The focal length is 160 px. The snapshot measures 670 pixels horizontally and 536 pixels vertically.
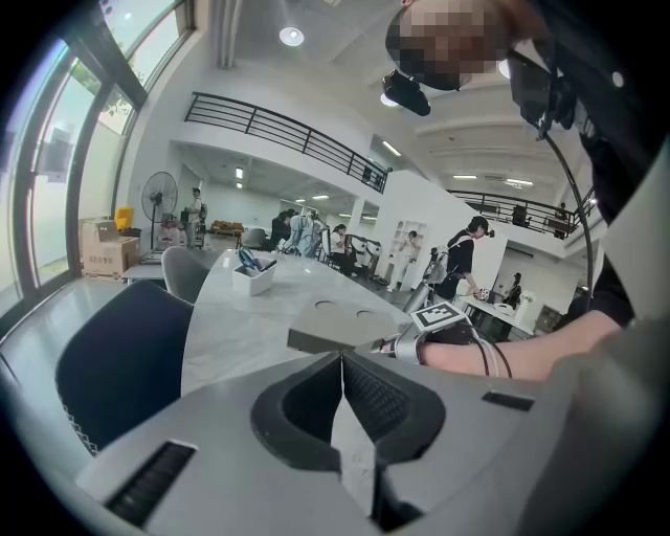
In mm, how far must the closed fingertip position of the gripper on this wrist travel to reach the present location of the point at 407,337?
121

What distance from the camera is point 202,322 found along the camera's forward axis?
0.876ft

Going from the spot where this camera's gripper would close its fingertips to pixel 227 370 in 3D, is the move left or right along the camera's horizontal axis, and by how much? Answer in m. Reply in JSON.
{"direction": "left", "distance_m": 0.188}

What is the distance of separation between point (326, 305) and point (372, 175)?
6.03 m

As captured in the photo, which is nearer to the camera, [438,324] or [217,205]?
[438,324]

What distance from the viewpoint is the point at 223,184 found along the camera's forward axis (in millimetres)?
5443

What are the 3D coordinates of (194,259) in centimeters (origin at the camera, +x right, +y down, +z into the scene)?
(-70.0, -5.5, 59.8)

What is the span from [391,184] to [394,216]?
122.8 centimetres

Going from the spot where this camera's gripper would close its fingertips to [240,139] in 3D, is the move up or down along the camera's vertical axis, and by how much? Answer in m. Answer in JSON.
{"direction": "up", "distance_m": 3.003}

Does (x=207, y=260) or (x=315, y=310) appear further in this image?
(x=207, y=260)

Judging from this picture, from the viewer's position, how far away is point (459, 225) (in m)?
3.19

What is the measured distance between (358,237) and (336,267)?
121.1 centimetres

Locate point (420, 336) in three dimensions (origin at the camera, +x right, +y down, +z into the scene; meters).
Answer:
(0.101, 0.084, 0.179)

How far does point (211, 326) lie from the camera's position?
271 mm

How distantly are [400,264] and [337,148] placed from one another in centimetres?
383.7

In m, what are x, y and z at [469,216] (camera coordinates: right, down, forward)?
(3.041, -1.283, 2.999)

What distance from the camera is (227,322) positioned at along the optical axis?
0.30 meters

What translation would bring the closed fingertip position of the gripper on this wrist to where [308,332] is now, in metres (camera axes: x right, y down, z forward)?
(-0.068, 0.064, 0.175)

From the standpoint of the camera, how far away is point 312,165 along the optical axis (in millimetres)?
3711

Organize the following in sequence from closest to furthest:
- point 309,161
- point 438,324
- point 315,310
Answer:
point 438,324
point 315,310
point 309,161

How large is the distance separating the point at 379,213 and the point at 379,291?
3017mm

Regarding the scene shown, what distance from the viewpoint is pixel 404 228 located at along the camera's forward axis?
425.5 cm

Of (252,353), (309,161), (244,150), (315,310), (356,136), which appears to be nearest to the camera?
(252,353)

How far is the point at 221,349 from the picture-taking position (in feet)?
0.75

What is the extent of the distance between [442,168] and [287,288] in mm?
9462

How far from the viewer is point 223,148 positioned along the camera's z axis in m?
2.47
